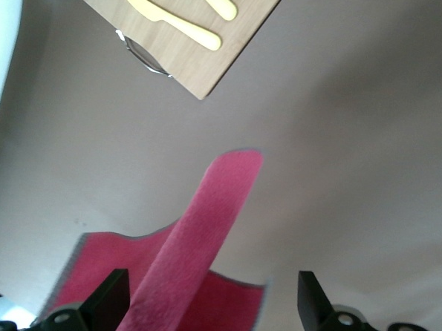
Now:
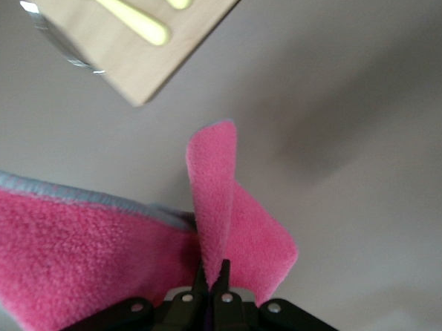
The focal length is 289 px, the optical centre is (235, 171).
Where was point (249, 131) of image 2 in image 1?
[291, 112]
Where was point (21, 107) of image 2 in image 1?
[114, 108]
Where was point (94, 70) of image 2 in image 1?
[166, 75]
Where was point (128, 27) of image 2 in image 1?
[190, 39]
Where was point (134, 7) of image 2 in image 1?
[193, 23]
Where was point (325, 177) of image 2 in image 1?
[360, 146]
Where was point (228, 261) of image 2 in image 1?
moved
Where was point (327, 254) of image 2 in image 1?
[368, 214]
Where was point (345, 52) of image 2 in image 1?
[370, 36]
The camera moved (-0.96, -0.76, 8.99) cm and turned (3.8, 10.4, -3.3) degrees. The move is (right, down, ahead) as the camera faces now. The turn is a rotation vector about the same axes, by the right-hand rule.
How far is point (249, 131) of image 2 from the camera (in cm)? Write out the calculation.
Same point in image 1: (291, 112)
Lens distortion: small
Without the rotation = (291, 112) rotated by (-3.8, -10.4, 3.3) degrees = (240, 134)
Shift in x = 240 − 249 = -9 px, too small to triangulate
Depth ≈ 38.1 cm
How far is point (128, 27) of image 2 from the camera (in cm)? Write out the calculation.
Same point in image 1: (190, 39)
Lens distortion: small
Without the rotation = (190, 39) rotated by (-3.8, -10.4, 3.3) degrees = (144, 53)
Shift in y = 53 − 27 = 26 px
Pixels from centre = 53 − 171 = -118 px
Depth = (focal length × move down − pixels from centre × move ahead) ÷ shift = (289 × (-0.76) − (-118) × 8.99) ÷ 26 = (-219.64 − (-1060.82)) ÷ 26 = 841.18 ÷ 26 = 32.4 cm
